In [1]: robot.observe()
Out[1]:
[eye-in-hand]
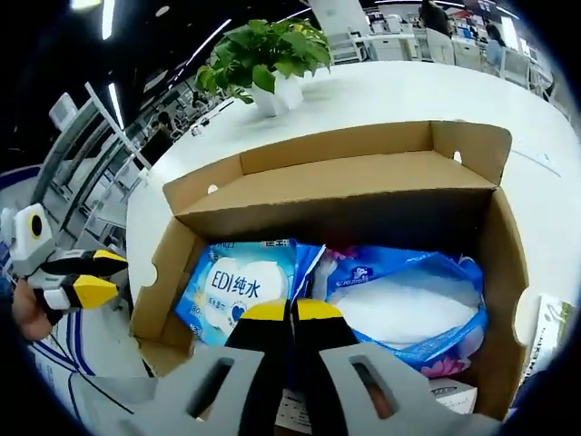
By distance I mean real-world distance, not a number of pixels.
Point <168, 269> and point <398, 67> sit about 84 centimetres from each other.
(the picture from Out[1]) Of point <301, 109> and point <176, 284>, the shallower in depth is point <176, 284>.
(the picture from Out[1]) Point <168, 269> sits 17 centimetres from the camera.
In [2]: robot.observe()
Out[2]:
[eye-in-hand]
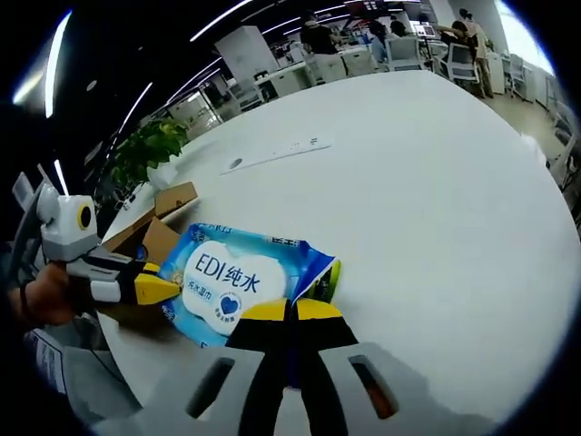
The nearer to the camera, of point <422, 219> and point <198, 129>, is point <422, 219>.
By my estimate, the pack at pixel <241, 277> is 14 centimetres from the camera.
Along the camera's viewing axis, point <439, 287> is 13 centimetres out.
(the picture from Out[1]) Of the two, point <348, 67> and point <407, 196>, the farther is point <348, 67>.
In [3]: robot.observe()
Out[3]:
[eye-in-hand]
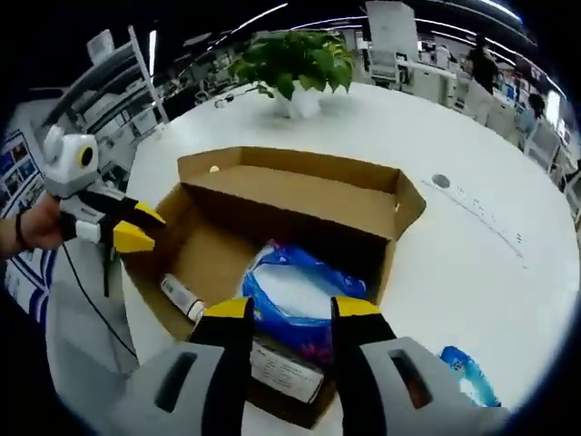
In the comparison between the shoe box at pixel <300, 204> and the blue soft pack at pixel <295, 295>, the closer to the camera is the blue soft pack.
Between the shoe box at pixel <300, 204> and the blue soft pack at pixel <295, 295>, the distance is 9 centimetres.
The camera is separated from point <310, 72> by 39 centimetres.
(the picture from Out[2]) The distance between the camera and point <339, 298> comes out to 17 centimetres.
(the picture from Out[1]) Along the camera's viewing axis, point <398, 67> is 46 centimetres out.
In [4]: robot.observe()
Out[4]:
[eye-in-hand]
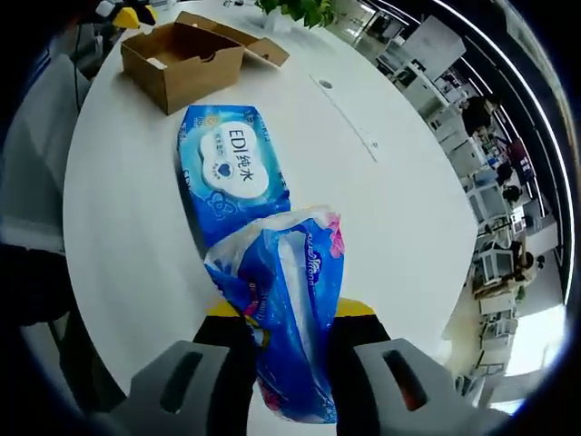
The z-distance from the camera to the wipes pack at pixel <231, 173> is 20 centimetres.
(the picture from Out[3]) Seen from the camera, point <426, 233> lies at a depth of 22 centimetres.
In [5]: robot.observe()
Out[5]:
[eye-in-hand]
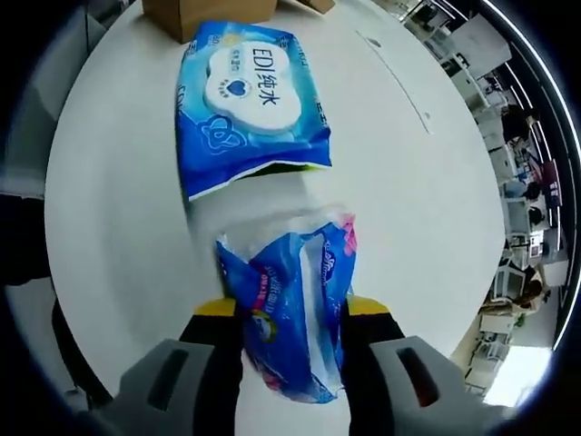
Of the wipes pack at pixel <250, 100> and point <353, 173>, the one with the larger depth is point <353, 173>.
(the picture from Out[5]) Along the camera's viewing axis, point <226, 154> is 11 centimetres out.
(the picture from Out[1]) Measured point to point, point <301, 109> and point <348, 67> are 45 centimetres apart.
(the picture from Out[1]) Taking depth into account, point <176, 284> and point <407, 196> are 23 centimetres apart.
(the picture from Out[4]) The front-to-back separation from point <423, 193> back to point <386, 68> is 171 centimetres.
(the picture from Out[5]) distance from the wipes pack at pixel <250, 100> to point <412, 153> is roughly 22 centimetres
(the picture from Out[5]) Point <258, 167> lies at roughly 11 centimetres from the camera.
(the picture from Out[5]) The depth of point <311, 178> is 16 centimetres.
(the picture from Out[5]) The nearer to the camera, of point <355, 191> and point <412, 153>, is point <355, 191>.
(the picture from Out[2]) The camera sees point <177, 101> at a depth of 444 centimetres.
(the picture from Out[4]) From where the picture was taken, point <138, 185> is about 19 centimetres away.
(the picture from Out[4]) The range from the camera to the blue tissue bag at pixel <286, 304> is 7 centimetres.
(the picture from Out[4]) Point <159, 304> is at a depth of 16 centimetres.
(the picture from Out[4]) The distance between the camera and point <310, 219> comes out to 10 centimetres.
